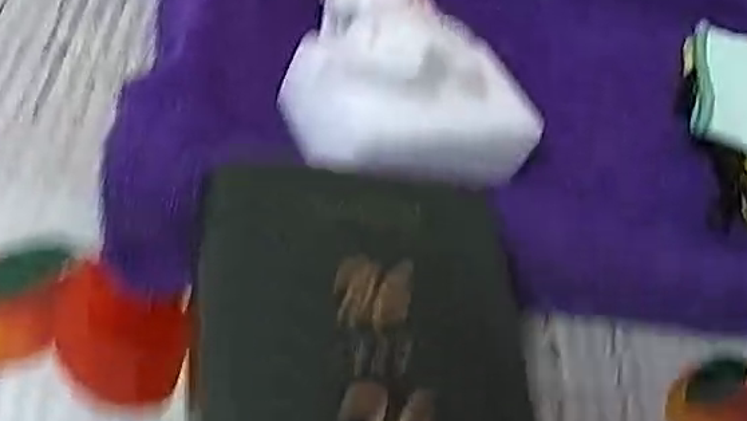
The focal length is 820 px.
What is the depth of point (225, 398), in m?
0.17
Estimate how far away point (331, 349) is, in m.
0.18
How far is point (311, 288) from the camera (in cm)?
18.6
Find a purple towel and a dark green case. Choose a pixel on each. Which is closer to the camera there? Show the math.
Purple towel: at (604, 221), depth ≈ 26.1 cm
Dark green case: at (366, 409), depth ≈ 17.4 cm
Compare the depths: 17.4 < 26.1
Closer to the camera: dark green case
